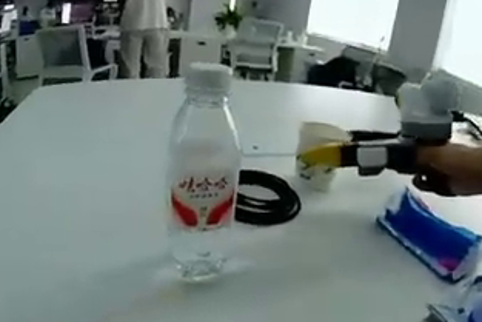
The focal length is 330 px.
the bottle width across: 0.047 metres
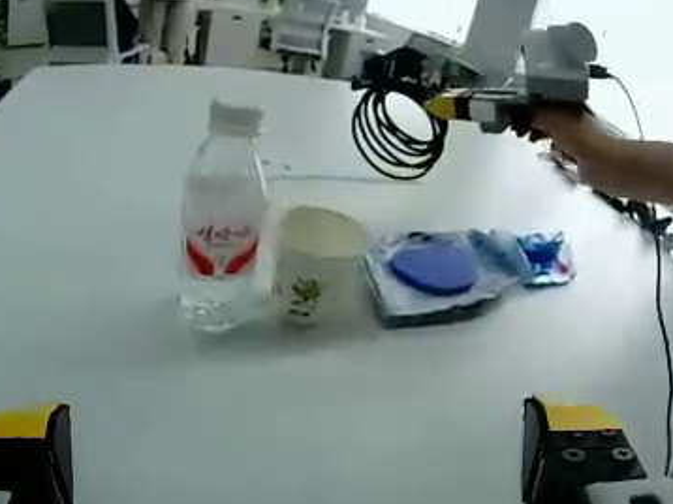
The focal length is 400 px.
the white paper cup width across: 0.066 metres
